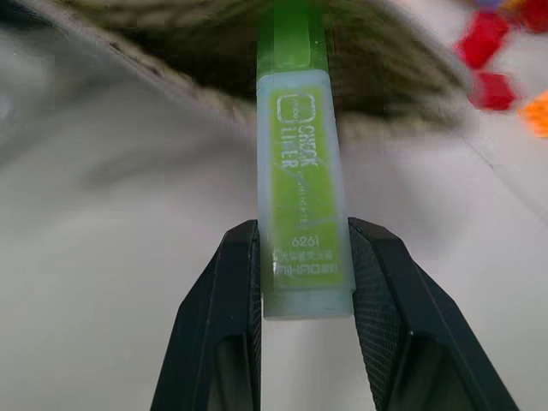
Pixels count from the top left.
Which one is closer up, the point at x=140, y=195 or the point at x=381, y=338?
[A] the point at x=140, y=195 [B] the point at x=381, y=338
B
Using depth, how far is the point at x=307, y=73 from the point at x=302, y=312? In inches, please. Roughly is fine.
3 in
Which sits closer to the camera, the point at x=307, y=73 or the point at x=198, y=294, in this frame?
[A] the point at x=307, y=73 [B] the point at x=198, y=294
B
depth of the point at x=290, y=282
[A] 5 in [B] 9 in [C] 3 in
C
What's the distance from my viewpoint to the point at x=282, y=189?
[A] 5 in [B] 3 in
B
